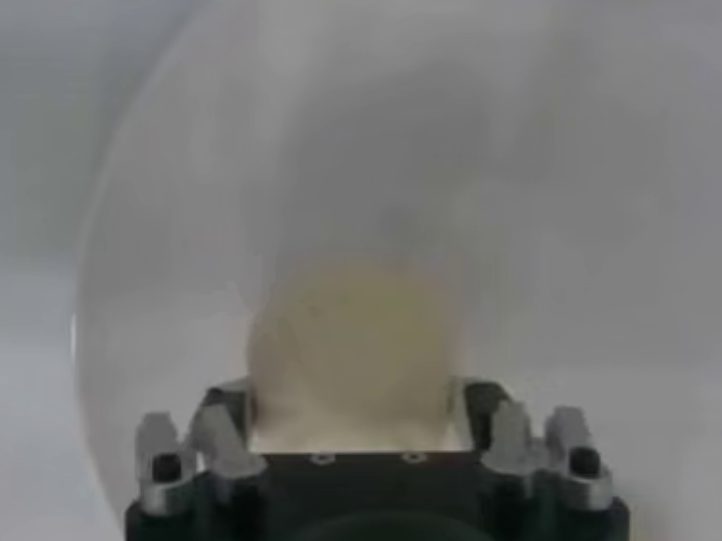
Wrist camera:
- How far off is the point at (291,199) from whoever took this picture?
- It's roughly 222 mm from the lens.
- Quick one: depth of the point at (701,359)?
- The camera is 242 mm from the point at (701,359).
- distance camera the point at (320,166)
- Maybe 221 mm.
